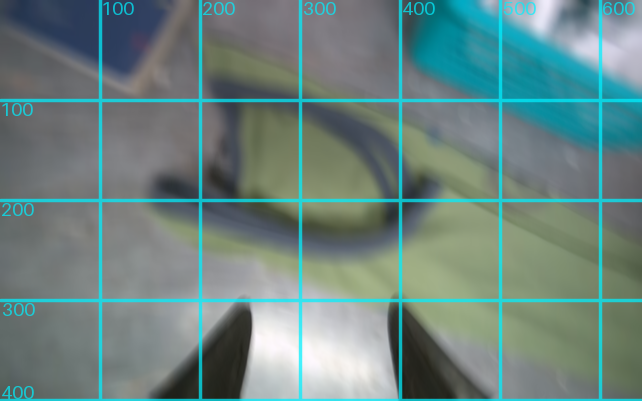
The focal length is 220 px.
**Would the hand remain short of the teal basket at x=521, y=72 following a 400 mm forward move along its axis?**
Nope

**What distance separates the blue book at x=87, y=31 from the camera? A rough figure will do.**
Approximately 200 mm

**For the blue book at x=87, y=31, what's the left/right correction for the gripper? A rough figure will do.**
Left 208 mm

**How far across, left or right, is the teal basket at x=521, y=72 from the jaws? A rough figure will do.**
Right 178 mm

